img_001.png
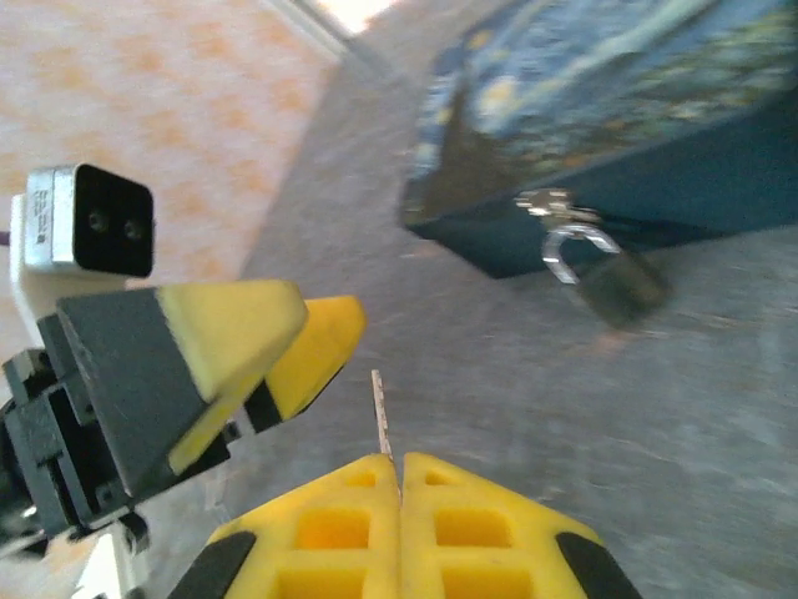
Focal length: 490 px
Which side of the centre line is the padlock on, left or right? Right
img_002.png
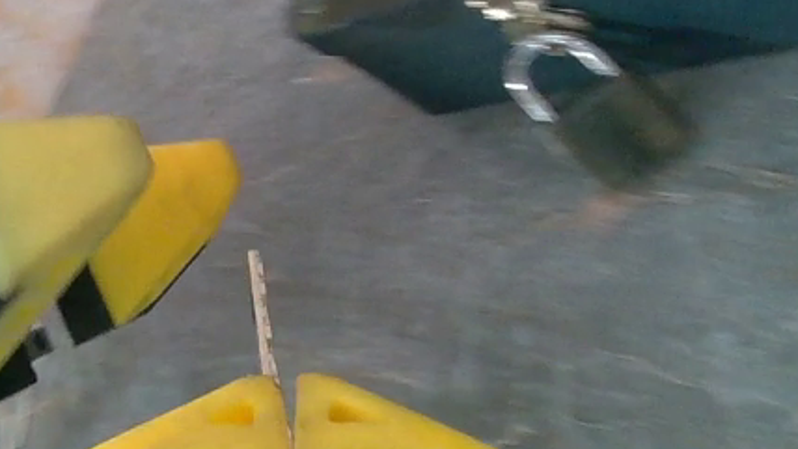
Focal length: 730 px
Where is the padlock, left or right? Right
